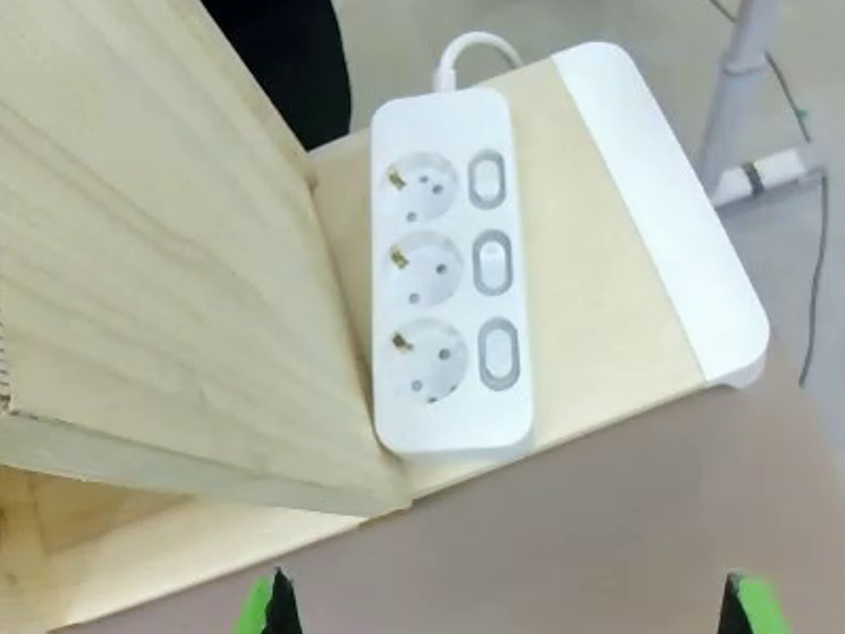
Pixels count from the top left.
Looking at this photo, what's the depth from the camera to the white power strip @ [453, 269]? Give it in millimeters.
approximately 344 mm

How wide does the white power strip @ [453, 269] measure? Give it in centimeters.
approximately 7.2 cm

